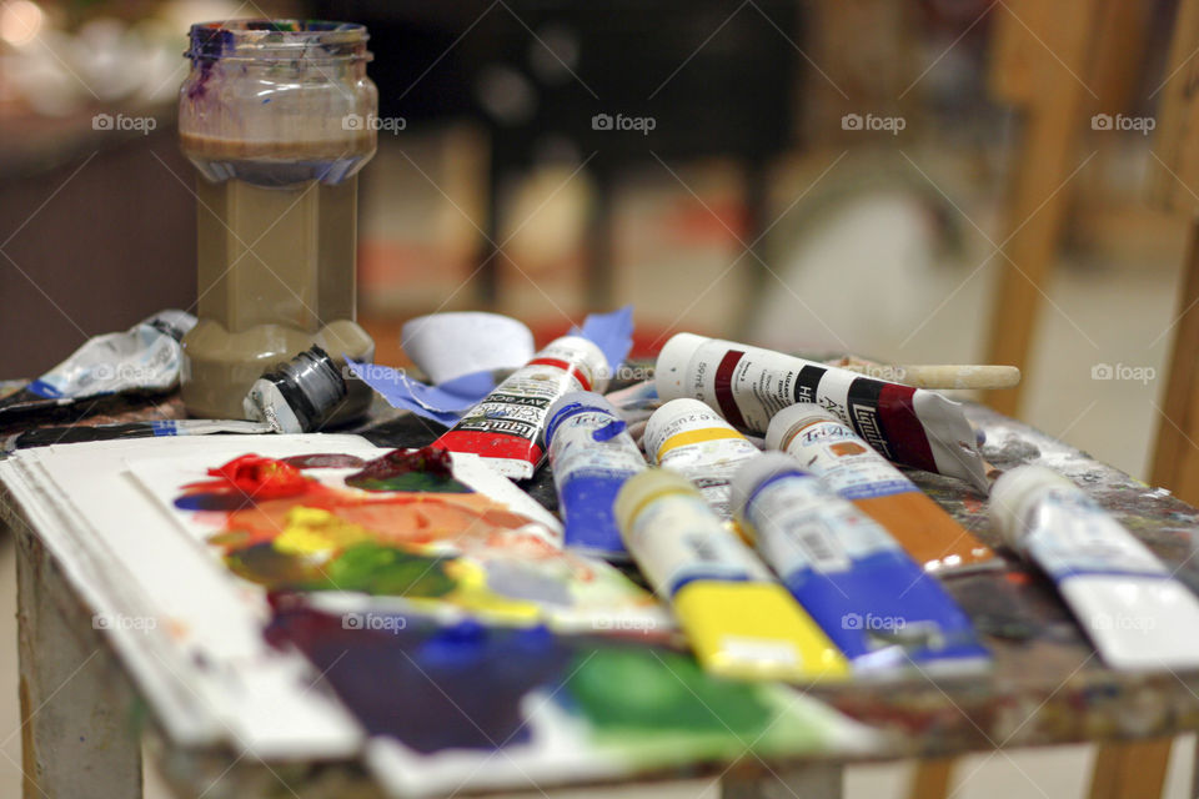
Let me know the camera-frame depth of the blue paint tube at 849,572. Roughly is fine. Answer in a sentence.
The blue paint tube at 849,572 lies at roughly 58 cm from the camera.

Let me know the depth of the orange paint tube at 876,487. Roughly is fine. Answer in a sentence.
The orange paint tube at 876,487 lies at roughly 64 cm from the camera.

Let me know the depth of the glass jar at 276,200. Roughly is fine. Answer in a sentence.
The glass jar at 276,200 lies at roughly 78 cm from the camera.

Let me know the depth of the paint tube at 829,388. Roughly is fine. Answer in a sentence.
The paint tube at 829,388 lies at roughly 73 cm from the camera.

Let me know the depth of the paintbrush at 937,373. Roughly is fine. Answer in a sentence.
The paintbrush at 937,373 lies at roughly 75 cm from the camera.

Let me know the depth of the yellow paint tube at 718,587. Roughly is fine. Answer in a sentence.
The yellow paint tube at 718,587 lies at roughly 57 cm from the camera.

